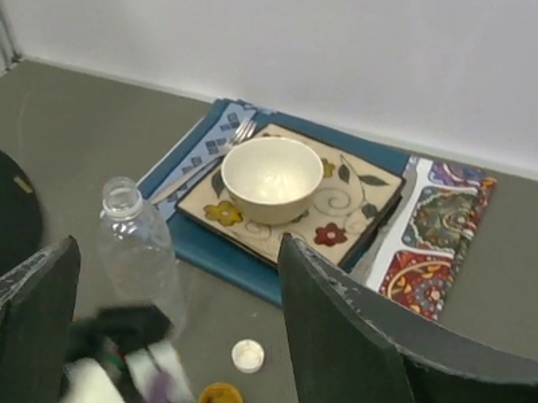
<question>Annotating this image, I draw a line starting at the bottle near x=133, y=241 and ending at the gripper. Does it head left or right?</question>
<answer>right</answer>
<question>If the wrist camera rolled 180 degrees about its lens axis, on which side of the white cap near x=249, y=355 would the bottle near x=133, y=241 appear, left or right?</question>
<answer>right</answer>
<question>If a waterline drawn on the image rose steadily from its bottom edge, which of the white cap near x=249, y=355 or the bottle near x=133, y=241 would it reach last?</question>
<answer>the bottle</answer>
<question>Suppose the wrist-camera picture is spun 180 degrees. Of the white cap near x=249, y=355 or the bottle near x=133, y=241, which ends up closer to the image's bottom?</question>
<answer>the bottle</answer>
